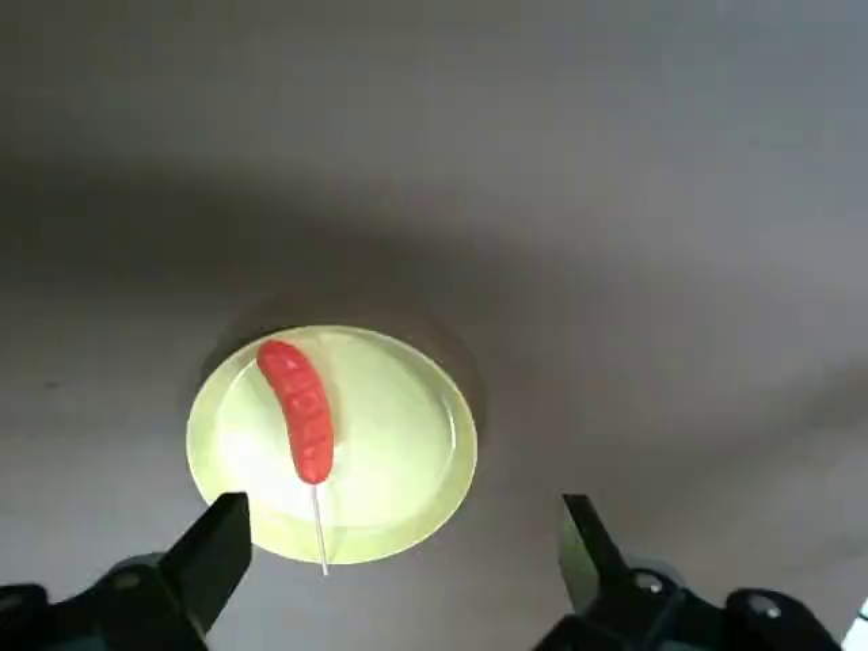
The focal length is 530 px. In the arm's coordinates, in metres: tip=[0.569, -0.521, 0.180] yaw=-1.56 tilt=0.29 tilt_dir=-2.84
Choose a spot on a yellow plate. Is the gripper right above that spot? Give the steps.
Yellow plate: pixel (400, 449)
Going straight down, the gripper lands at: (401, 297)
Gap right in the image ≈ -0.005 m
Gap up in the image ≈ -0.111 m
Image right, in the arm's axes = (cos(yaw), sin(yaw)) = (cos(-1.56), sin(-1.56)) = (0.011, -1.000)
Image up, in the arm's axes = (-sin(yaw), cos(yaw)) = (1.000, 0.011)
Move = gap right × image right + gap up × image up = -0.005 × (0.011, -1.000) + (-0.111) × (1.000, 0.011) = (-0.111, 0.004) m
New position = tip + move = (0.569, -0.521) + (-0.111, 0.004) = (0.458, -0.517) m
Length of the move = √((-0.111)² + 0.004²) = 0.111 m
Lined up (within 0.02 m)? 0.111 ≥ 0.02, so no
